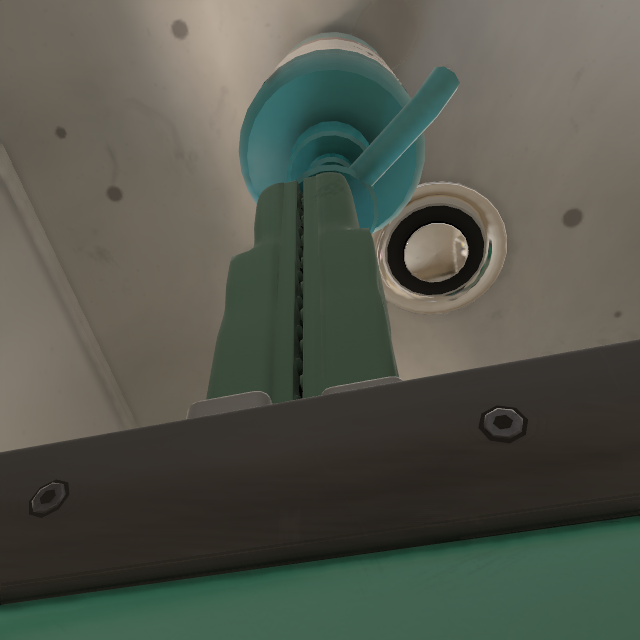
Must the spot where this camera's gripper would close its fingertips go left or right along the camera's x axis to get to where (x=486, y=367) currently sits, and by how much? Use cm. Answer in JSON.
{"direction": "right", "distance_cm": 2.1}

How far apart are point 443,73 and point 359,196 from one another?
0.119ft

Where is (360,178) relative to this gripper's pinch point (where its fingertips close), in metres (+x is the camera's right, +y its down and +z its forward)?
(0.013, -0.010, 0.004)

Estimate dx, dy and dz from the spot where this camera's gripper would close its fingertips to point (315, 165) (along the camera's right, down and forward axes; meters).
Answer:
(0.001, -0.020, 0.032)

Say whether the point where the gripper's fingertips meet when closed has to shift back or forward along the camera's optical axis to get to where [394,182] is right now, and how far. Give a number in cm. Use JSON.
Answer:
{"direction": "forward", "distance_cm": 6.0}

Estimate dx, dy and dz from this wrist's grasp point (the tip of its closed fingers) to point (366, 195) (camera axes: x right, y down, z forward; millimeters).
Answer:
(15, -6, 6)

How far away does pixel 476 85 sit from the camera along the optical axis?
12.90 inches

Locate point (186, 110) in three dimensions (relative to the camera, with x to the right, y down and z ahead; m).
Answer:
(-0.077, -0.120, 0.337)

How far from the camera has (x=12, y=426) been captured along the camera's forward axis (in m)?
0.33

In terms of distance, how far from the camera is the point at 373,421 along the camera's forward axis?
0.209 feet

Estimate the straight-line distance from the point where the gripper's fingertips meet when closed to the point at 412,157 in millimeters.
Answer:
73

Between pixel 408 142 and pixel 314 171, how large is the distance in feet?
0.08

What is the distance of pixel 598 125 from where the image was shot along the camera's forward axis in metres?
0.34

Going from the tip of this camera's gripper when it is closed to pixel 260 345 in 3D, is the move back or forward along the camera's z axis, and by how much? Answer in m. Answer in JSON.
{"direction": "back", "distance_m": 0.053}

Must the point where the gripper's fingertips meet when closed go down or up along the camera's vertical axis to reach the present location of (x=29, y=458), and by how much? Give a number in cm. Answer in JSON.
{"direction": "down", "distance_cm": 4.4}

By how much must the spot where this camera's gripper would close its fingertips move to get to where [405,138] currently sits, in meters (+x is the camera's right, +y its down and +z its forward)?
(0.024, -0.019, -0.001)

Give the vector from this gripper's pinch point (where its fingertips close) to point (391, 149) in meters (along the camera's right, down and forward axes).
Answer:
(0.021, -0.016, 0.000)

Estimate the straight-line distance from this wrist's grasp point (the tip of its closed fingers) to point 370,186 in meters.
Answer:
0.02

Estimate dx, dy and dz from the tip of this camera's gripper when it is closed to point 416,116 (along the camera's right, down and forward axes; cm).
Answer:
(2.7, -2.3, -0.4)
